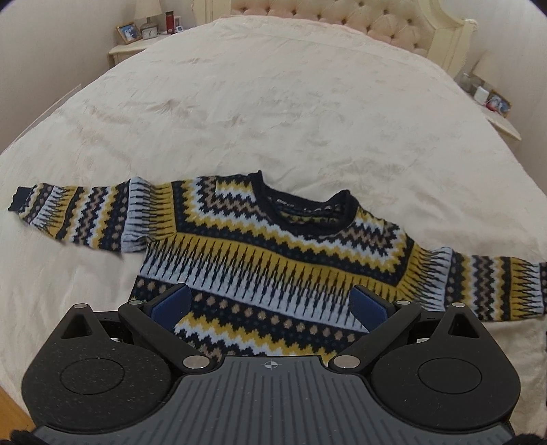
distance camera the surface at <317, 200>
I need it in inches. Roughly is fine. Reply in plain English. 17 inches.
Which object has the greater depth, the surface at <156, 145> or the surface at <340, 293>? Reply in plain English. The surface at <156, 145>, by depth.
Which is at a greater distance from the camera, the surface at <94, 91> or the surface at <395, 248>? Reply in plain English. The surface at <94, 91> is deeper.
